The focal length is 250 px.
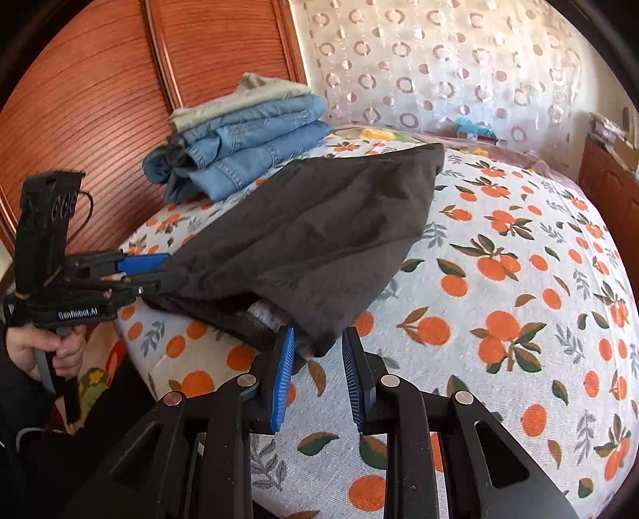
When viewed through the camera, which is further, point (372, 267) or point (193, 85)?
point (193, 85)

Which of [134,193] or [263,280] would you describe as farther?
[134,193]

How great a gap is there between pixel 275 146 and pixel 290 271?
0.891 feet

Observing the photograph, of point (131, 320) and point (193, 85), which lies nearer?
point (131, 320)

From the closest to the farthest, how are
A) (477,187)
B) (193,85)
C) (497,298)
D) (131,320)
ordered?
1. (497,298)
2. (131,320)
3. (477,187)
4. (193,85)

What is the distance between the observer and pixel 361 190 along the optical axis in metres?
0.227

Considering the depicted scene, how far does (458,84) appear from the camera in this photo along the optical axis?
1.187m

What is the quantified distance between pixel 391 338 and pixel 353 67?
2150 millimetres

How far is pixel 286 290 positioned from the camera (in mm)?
148

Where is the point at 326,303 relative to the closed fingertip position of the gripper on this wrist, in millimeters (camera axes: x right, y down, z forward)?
(4, -19, 15)

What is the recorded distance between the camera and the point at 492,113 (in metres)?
1.188

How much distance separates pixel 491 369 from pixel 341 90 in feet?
7.311

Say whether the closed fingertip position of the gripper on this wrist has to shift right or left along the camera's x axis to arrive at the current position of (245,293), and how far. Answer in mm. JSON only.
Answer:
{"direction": "left", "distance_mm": 51}

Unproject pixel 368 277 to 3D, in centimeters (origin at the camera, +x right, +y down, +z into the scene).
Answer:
(3.2, 0.3, 15.8)

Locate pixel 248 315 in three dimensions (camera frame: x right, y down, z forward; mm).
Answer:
(-44, 28, 154)

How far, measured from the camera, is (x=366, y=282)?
0.156 m

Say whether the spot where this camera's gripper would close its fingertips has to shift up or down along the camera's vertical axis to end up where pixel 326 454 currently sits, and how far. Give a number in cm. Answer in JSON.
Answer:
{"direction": "down", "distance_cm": 5.4}

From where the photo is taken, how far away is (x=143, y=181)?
24.93 inches

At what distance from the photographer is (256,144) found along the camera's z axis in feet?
1.084

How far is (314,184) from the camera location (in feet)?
0.880

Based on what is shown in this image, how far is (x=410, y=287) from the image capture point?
0.165 meters

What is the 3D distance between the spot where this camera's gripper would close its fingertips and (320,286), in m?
0.036

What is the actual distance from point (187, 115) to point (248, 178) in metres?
0.131

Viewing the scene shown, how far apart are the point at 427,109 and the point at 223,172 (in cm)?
186.7

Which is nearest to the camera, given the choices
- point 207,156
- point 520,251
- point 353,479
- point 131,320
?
point 353,479

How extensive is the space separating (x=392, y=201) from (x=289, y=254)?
0.099m

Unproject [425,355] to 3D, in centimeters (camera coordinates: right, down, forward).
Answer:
(6.2, 4.8, 12.9)
